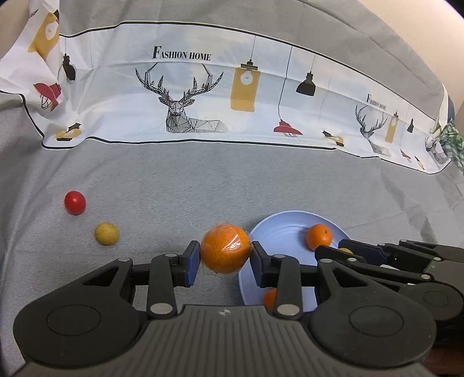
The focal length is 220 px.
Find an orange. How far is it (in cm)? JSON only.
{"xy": [226, 246], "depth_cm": 14.2}
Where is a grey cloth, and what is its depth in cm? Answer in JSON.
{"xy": [163, 194], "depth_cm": 30.2}
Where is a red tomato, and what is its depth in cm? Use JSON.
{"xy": [74, 200], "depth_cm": 22.6}
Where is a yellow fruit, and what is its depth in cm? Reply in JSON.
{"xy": [107, 233], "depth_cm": 22.0}
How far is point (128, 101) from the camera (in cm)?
41.1
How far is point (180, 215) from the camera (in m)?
0.287
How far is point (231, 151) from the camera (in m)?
0.396
